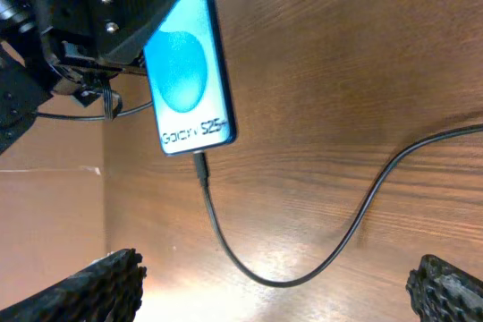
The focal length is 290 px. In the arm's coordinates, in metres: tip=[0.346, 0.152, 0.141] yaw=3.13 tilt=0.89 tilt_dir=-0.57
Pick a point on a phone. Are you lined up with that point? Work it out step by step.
Phone: pixel (188, 79)
Where the gripper would land, going straight down: (437, 210)
Offset right in the picture ~ -0.111 m
Offset up in the picture ~ 0.087 m
Picture right, in the arm's axes = (cos(yaw), sin(yaw)) = (cos(3.13), sin(3.13)) = (-1.000, 0.012)
Picture up, in the arm's axes = (-sin(yaw), cos(yaw)) = (-0.012, -1.000)
Move = offset right * picture right + offset up * picture up = -0.111 * (-1.000, 0.012) + 0.087 * (-0.012, -1.000) = (0.110, -0.088) m
New position = tip + move = (0.346, 0.152) + (0.110, -0.088) = (0.456, 0.064) m
Length of the move = sqrt(0.110**2 + (-0.088)**2) = 0.141 m
Lined up (within 0.02 m)? 0.141 >= 0.02, so no
